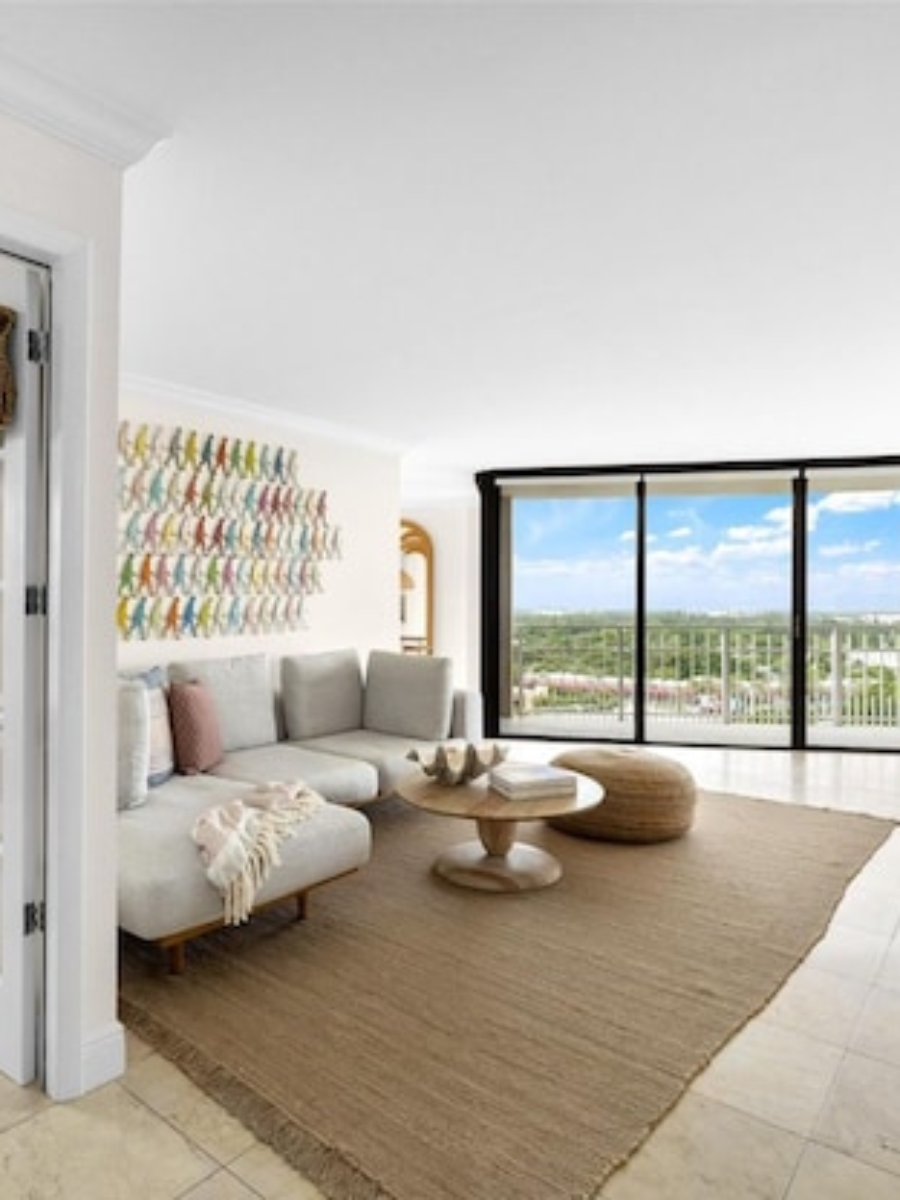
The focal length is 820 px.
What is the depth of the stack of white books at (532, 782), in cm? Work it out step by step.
Endpoints: (488, 782), (578, 782)
Actual size ≈ 37.5 cm
Size in pixels = 578 - 488 = 90 px
Depth = focal length × actual size / size in pixels = 820 × 37.5 / 90 = 341.7 cm
